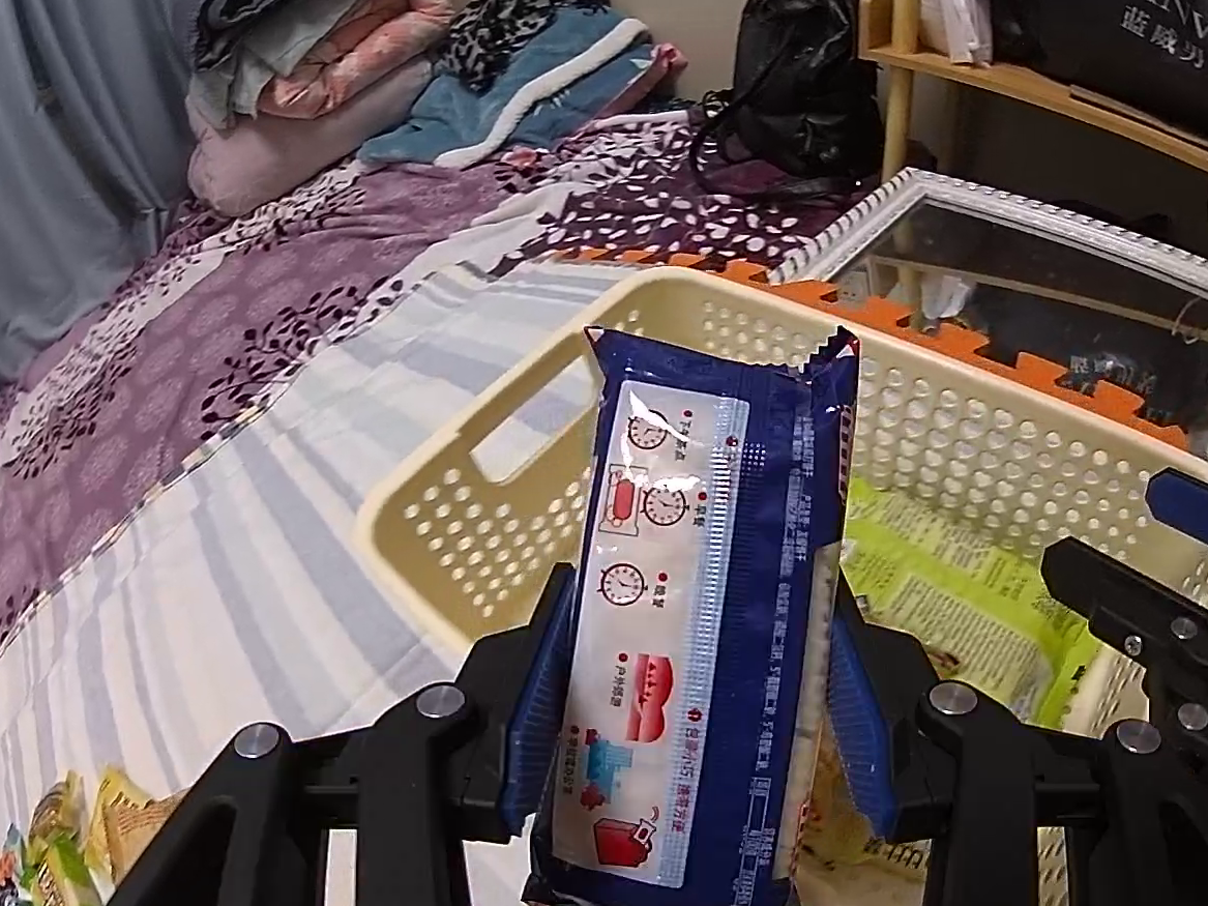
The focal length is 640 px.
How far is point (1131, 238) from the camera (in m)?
0.472
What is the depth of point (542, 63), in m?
1.009
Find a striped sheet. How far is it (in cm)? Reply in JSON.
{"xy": [229, 609], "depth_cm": 31.6}
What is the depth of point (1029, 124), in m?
0.753
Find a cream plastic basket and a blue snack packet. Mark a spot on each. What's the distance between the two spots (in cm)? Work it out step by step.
Cream plastic basket: at (465, 544), depth ≈ 25.5 cm
Blue snack packet: at (677, 795), depth ≈ 8.4 cm
Difference in the image plane ≈ 9.4 cm
Depth difference = 25.5 - 8.4 = 17.1 cm
Distance = √(difference in the image plane² + depth difference²) = √(9.4² + 17.1²) = 19.5 cm
